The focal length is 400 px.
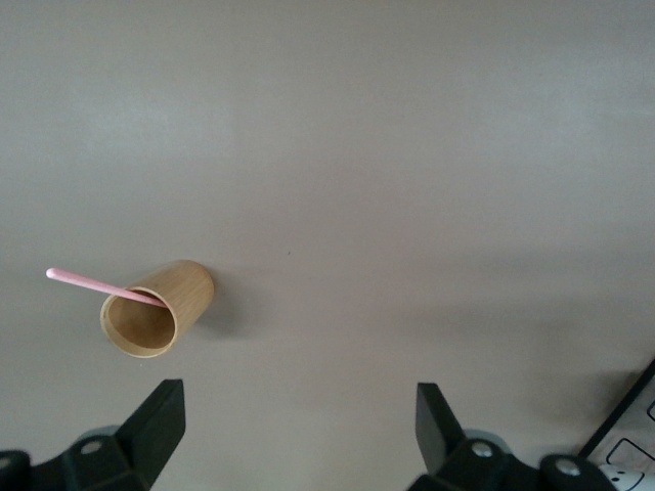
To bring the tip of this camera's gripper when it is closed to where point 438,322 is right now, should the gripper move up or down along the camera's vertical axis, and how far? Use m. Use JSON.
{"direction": "down", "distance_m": 0.043}

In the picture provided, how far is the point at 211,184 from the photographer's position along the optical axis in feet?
1.668

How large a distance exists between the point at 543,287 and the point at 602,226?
0.349ft

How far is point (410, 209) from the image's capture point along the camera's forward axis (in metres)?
0.508

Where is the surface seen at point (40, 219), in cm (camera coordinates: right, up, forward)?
(-38.7, 3.7, 52.3)

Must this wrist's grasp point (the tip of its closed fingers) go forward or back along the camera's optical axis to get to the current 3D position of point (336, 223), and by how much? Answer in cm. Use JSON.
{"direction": "forward", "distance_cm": 35.1}

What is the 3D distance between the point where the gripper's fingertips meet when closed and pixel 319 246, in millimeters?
362

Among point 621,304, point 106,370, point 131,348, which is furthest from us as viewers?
point 106,370

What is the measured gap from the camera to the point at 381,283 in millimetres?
529

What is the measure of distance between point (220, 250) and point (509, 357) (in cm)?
42.1

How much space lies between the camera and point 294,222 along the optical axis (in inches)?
20.29

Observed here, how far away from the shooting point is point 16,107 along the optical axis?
49.5 cm

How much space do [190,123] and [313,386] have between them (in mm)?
390

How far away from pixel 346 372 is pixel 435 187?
28.1cm

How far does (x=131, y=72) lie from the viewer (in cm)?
48.3

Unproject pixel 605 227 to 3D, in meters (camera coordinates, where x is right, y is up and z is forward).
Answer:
(0.356, 0.025, 0.507)

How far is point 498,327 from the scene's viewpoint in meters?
0.537

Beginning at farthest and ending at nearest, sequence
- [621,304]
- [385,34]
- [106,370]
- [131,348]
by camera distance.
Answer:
[106,370]
[621,304]
[385,34]
[131,348]

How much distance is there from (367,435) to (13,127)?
2.071ft

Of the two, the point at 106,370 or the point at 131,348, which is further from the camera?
the point at 106,370

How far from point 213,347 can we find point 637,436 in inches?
24.17

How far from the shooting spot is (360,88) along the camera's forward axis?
481 mm

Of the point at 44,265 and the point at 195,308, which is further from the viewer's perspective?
the point at 44,265

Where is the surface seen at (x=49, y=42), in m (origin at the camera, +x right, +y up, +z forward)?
(-0.342, 0.250, 0.479)

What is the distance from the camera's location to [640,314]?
0.529 metres

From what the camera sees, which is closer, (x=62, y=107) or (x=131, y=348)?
(x=131, y=348)

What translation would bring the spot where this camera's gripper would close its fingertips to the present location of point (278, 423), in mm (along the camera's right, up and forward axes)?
(-64, -198, 411)
